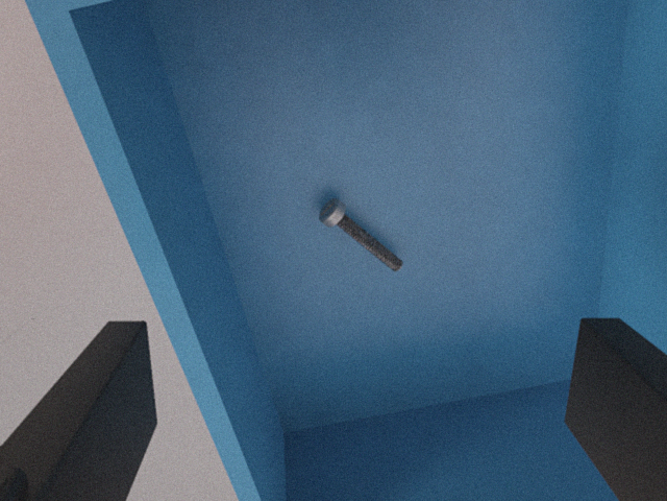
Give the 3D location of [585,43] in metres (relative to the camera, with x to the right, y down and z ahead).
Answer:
(0.075, -0.062, 0.177)

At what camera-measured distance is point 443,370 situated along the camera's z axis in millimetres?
243

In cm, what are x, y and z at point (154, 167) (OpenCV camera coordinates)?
(-4.3, -2.0, 13.6)

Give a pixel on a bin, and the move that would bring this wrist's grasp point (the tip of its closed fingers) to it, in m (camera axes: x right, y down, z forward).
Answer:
(452,173), offset (0.034, -0.050, 0.081)

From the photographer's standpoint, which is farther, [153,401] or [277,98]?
[277,98]

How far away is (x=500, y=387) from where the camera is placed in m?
0.253

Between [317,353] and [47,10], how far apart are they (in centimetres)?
16.2

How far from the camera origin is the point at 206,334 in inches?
6.05

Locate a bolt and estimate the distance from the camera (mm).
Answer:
(356,233), 196 mm

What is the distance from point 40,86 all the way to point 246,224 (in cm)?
7.6

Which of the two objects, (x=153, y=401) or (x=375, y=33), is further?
(x=375, y=33)

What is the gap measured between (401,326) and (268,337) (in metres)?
0.052

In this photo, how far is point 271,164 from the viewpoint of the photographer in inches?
7.34

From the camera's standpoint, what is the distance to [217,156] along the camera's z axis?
7.20 inches

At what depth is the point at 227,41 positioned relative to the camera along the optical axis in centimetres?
16.5

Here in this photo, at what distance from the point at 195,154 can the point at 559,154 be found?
0.119 metres

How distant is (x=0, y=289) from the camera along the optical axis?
0.204m

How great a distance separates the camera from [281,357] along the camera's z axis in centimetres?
23.1
